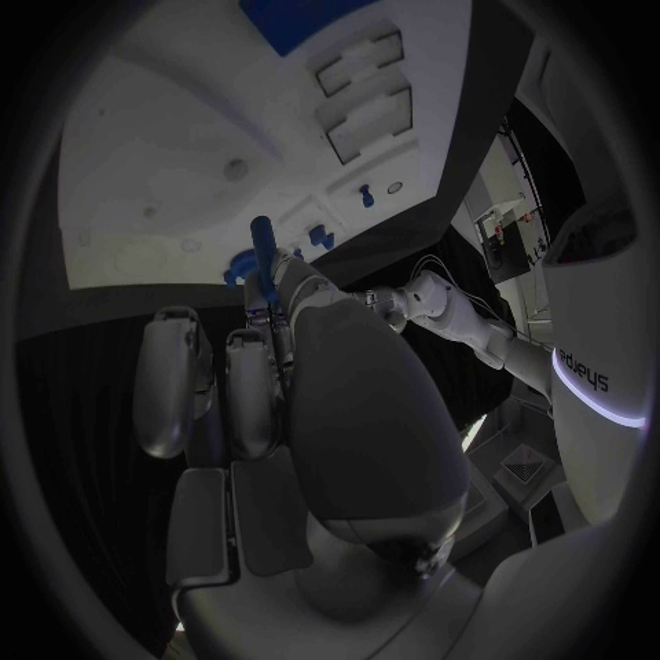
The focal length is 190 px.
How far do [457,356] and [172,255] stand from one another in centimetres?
151.0

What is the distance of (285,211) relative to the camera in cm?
19.7

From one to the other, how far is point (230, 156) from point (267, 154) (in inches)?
1.07

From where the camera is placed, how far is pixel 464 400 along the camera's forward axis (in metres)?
1.145

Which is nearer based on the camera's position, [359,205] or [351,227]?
[359,205]

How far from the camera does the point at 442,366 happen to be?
113.4 cm

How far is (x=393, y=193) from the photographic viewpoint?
0.220 metres

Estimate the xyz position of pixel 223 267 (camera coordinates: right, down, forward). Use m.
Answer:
(-0.155, -0.076, 0.250)

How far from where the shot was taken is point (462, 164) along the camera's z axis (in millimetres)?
189

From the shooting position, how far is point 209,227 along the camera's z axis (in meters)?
0.155

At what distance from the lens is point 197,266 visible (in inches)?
8.33

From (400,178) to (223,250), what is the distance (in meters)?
0.239

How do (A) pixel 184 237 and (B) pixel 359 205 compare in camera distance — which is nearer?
(A) pixel 184 237

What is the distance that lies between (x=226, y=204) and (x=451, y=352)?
142.3cm

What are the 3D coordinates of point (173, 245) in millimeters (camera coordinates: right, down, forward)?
(-165, -74, 153)

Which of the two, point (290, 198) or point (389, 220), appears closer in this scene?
point (290, 198)

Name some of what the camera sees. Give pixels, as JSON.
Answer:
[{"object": "small blue peg", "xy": [260, 244]}]

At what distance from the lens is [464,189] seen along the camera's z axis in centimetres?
26.4
